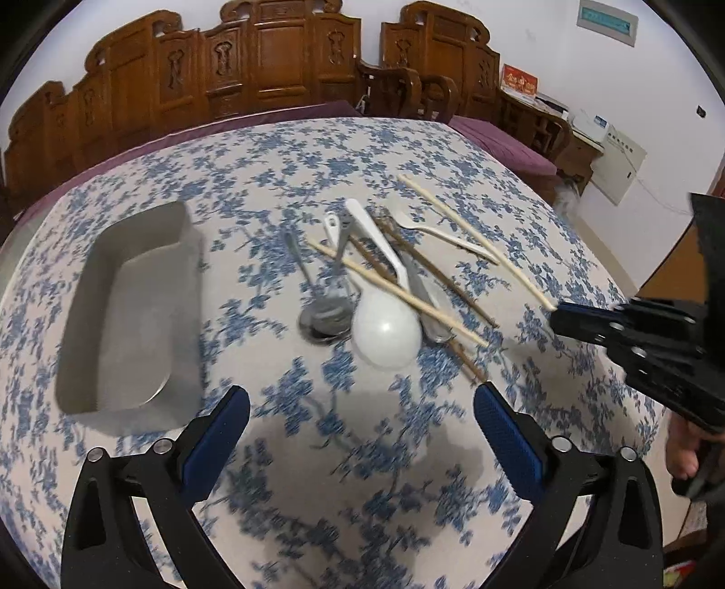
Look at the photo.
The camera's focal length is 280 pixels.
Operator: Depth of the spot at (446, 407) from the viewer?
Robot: Estimated at 189 mm.
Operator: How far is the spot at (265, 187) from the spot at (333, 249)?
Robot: Straight line: 159 mm.
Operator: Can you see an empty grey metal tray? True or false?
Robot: True
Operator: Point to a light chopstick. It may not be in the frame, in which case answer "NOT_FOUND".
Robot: (399, 295)
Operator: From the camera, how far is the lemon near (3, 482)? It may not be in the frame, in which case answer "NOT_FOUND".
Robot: NOT_FOUND
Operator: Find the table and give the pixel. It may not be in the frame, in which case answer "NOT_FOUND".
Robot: (453, 150)
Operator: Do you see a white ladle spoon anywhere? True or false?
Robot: True
